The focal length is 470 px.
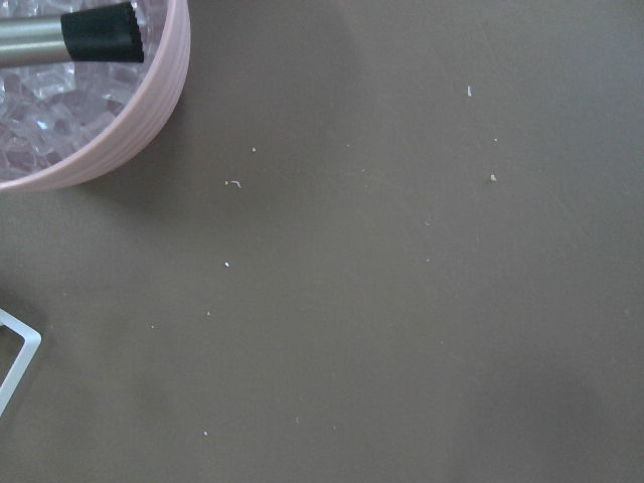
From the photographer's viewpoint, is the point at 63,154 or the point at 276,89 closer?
the point at 63,154

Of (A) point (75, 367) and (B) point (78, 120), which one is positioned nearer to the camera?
(B) point (78, 120)

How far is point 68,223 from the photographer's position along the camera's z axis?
32.4 cm

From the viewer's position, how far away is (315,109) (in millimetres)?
314

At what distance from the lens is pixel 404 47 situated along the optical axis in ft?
1.02

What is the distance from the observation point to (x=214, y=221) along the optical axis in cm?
31.4

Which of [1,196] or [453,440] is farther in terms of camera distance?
[1,196]

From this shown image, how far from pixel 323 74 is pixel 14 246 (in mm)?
245

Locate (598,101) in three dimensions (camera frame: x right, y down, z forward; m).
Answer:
(0.175, -0.091, 0.296)

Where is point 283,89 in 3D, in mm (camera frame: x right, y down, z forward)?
(-27, -105, 318)

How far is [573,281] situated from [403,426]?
13.8cm

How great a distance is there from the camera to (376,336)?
29.7cm

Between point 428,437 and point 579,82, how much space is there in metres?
0.24

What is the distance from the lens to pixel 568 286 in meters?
0.29

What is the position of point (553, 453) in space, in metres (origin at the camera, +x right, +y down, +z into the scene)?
(0.139, 0.126, 0.280)

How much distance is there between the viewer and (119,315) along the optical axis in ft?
1.03

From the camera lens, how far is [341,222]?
0.30 metres

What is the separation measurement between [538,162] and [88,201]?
0.30 m

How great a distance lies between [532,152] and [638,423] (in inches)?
6.89

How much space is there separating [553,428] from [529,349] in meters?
0.05

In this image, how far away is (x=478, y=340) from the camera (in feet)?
0.95
